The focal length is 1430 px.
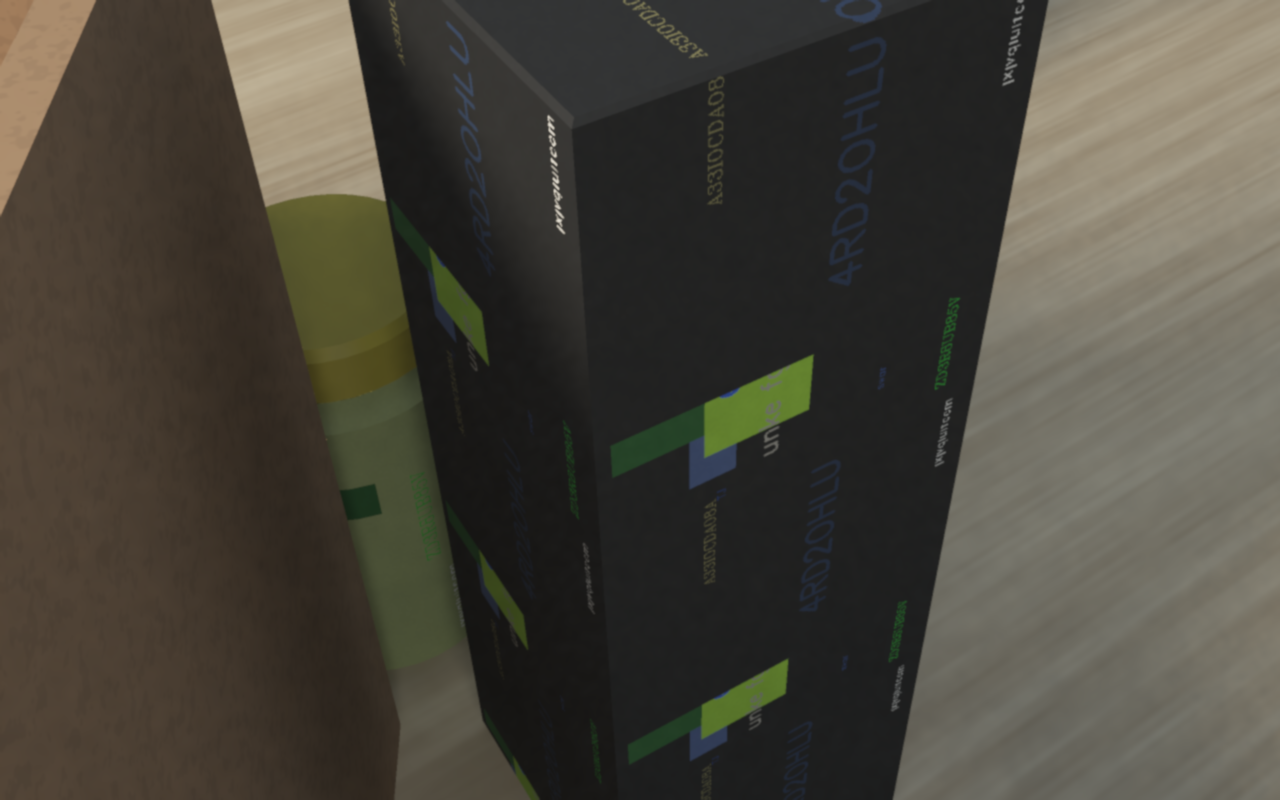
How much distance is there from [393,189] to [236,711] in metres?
0.084

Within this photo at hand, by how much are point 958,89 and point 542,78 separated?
0.058 metres

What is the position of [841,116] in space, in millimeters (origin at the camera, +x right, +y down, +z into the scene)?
(25, -35, 178)

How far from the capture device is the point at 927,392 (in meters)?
0.228

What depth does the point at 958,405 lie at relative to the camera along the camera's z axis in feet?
0.774

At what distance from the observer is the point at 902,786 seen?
1.098 feet

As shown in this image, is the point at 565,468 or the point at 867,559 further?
the point at 867,559

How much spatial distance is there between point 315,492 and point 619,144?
128mm

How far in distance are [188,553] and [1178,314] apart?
0.348m

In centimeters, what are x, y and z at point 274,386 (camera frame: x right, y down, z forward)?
(-6.1, -0.2, 23.9)

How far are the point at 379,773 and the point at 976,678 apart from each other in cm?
14.6

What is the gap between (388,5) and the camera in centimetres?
19.6

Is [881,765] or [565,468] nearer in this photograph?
[565,468]

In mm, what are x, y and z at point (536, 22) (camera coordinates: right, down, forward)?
(-12, -45, 171)

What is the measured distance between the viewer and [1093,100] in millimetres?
532

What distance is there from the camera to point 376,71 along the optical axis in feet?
0.701

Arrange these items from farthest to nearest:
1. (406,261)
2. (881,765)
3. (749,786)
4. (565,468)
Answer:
(881,765) > (749,786) > (406,261) > (565,468)

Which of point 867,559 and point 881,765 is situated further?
point 881,765

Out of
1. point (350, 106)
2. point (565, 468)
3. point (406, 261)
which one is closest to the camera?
point (565, 468)

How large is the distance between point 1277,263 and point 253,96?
37.1 centimetres

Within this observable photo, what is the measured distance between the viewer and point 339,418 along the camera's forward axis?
0.295 meters

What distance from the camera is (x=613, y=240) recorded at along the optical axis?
0.170 meters

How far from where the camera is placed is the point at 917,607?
0.899 ft
